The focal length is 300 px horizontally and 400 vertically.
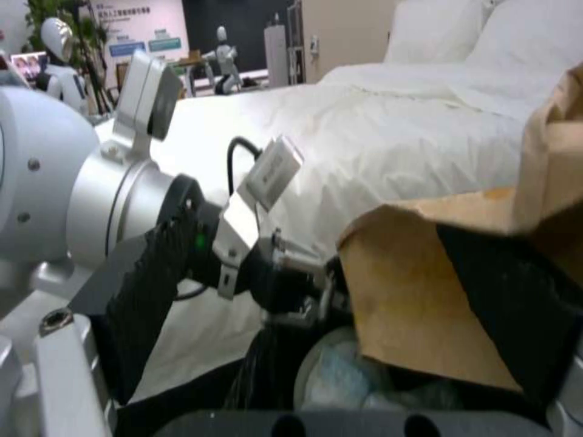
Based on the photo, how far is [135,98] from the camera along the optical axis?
0.722ft

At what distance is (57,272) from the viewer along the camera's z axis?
0.718ft

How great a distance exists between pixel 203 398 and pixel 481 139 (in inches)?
25.51

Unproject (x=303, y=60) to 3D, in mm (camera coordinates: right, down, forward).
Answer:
(135, -1620, 3969)

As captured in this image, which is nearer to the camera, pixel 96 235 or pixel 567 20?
pixel 96 235

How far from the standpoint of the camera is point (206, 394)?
506 mm

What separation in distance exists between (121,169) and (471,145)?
0.613 metres

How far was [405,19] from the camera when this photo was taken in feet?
5.364

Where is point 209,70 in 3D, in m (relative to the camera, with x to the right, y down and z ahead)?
(-1.296, -1.748, 4.546)

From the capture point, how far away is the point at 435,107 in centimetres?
81.6

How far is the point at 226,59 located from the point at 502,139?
448.4cm

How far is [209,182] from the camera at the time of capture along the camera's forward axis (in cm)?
50.1

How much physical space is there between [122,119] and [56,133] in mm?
41

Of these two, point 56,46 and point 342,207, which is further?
point 56,46

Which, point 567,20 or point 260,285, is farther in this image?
point 567,20

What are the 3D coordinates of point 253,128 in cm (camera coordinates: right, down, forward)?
(-11.7, -20.2, 85.8)

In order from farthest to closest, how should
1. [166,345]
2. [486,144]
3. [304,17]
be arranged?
[304,17]
[486,144]
[166,345]

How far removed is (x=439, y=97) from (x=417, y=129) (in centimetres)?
32.1

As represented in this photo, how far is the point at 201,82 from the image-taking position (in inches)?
185.96

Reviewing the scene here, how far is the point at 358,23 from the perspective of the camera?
2.519m

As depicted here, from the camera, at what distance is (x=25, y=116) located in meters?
0.192

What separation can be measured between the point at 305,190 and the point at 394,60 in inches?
56.59

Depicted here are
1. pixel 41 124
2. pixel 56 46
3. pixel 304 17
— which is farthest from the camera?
pixel 304 17
